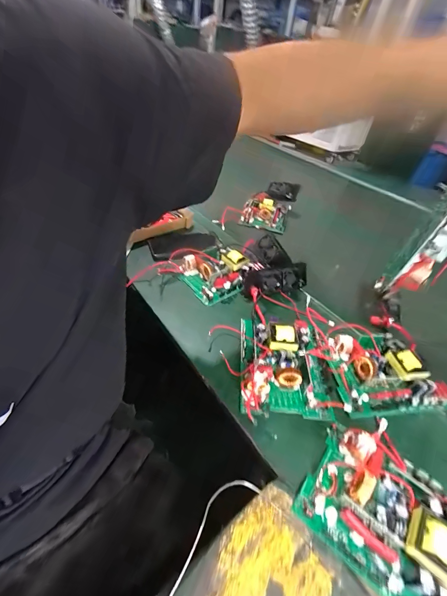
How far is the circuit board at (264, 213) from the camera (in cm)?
80.7
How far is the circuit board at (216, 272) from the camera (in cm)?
56.5
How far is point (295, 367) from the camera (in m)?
0.396
